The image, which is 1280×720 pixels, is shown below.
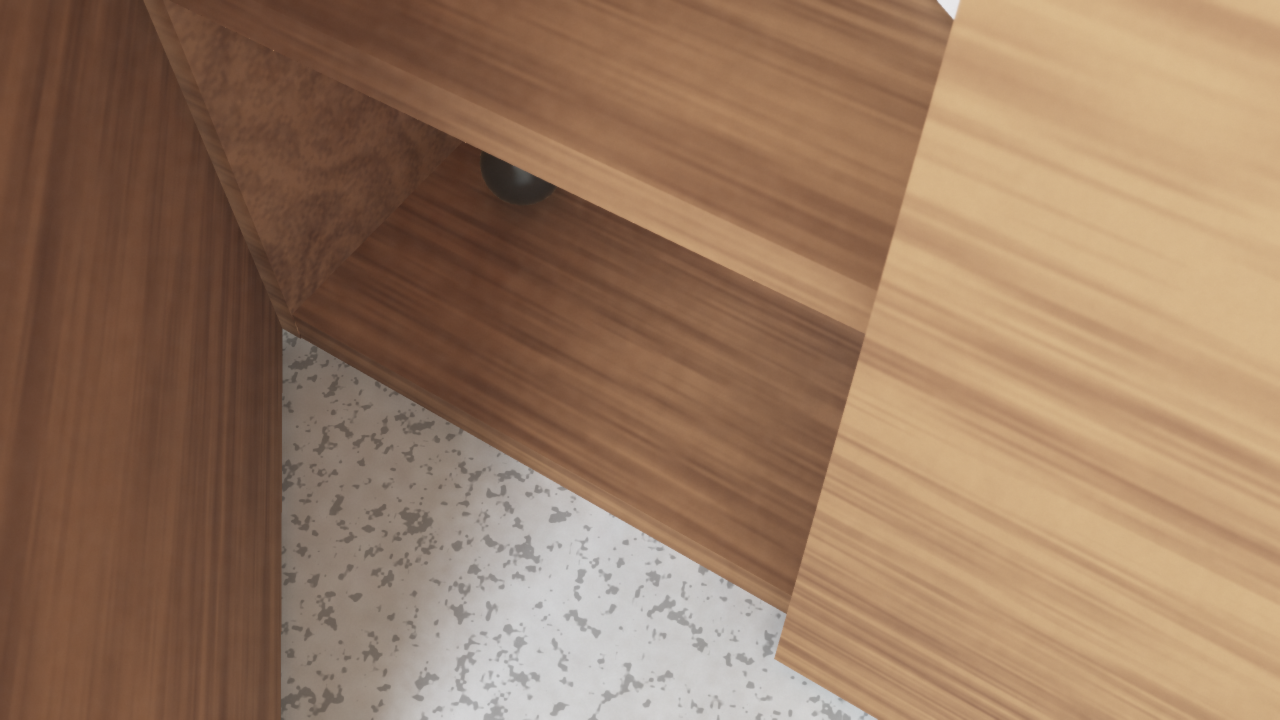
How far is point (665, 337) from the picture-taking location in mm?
383

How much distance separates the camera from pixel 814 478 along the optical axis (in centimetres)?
35.3

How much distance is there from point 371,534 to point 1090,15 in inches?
10.85

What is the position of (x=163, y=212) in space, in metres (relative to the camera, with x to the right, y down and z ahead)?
(-0.113, -0.035, 0.277)

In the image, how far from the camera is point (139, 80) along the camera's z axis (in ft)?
0.893

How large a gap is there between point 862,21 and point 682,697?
188 mm

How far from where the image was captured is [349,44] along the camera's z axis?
25.2 cm

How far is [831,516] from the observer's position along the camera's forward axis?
0.254m

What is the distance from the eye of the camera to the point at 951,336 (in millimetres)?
189

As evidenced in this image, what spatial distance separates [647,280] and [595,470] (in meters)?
0.075

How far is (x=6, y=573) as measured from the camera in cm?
17.3

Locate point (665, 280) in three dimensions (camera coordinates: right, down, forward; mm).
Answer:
(9, -27, 396)

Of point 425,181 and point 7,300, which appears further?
point 425,181

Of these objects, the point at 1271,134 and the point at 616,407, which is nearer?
the point at 1271,134

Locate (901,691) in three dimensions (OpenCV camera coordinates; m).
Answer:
(0.067, 0.085, 0.301)

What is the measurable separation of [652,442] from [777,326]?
61mm

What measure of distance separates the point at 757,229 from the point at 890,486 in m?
0.058

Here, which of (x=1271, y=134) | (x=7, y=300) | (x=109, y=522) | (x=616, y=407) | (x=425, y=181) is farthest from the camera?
(x=425, y=181)

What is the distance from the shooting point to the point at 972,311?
18.2 centimetres

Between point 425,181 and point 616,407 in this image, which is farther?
point 425,181

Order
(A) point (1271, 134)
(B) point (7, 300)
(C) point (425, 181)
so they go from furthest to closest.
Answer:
(C) point (425, 181)
(B) point (7, 300)
(A) point (1271, 134)

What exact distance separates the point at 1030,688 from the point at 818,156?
12.8 centimetres

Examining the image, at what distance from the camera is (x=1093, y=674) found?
242 millimetres
